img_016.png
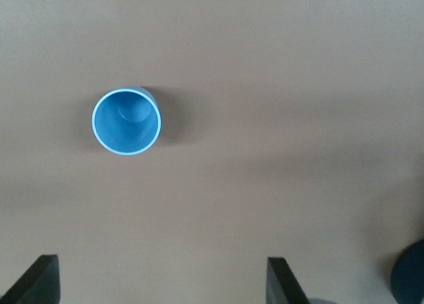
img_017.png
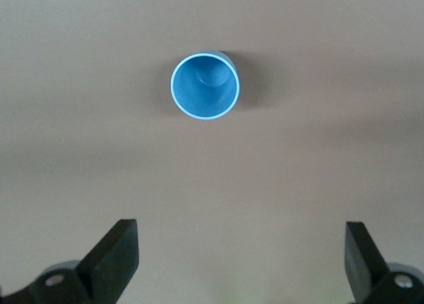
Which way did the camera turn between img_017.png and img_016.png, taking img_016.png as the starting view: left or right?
Left

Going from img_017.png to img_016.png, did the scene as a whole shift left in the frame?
Yes

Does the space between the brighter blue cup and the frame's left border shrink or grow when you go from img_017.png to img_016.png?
Shrink

